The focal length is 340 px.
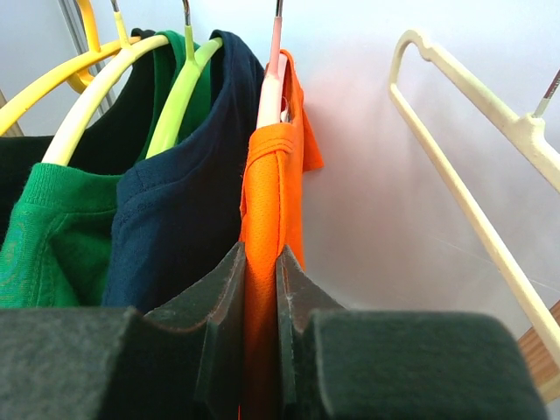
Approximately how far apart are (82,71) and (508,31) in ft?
1.116

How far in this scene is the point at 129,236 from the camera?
0.455ft

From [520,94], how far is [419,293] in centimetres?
31.4

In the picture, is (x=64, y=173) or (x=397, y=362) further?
(x=64, y=173)

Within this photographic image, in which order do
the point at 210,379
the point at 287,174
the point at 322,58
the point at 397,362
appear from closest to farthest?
the point at 397,362
the point at 210,379
the point at 287,174
the point at 322,58

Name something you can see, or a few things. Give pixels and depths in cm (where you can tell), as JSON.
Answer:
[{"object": "empty cream hanger", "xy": [472, 201]}, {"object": "orange t-shirt", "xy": [276, 192], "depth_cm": 13.6}, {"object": "pink hanger", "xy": [271, 82]}]

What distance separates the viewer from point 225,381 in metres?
0.077

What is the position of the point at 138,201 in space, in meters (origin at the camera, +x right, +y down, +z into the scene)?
(-0.058, -0.003, 0.142)

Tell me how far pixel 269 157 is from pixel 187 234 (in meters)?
0.053

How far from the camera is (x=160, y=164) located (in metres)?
0.150

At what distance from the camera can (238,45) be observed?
268mm

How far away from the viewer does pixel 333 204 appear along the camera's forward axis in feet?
1.708

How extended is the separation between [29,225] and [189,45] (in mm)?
126

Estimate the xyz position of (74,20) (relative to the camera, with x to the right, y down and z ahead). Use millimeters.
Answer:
(-362, -334, 601)

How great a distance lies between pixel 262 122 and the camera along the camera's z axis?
0.160 metres

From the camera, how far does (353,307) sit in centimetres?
63.4

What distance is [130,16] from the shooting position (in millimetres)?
551
